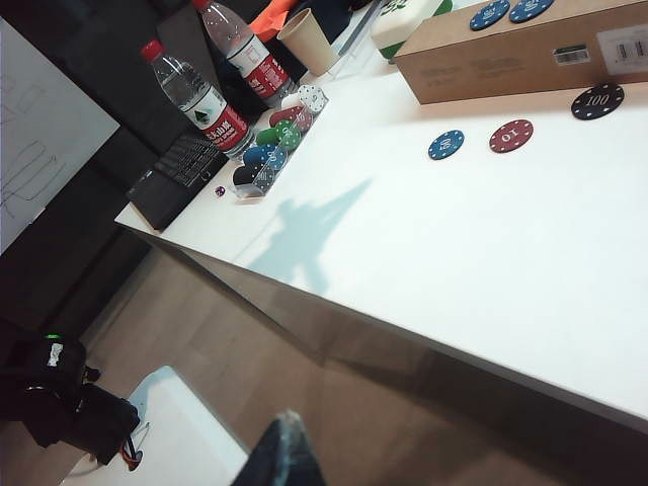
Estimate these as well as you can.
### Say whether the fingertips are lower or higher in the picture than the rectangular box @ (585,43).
Lower.

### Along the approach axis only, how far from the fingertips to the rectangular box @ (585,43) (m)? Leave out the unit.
0.332

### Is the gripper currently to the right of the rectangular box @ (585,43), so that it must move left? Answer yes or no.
No.

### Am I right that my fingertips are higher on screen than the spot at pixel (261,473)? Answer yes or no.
Yes.

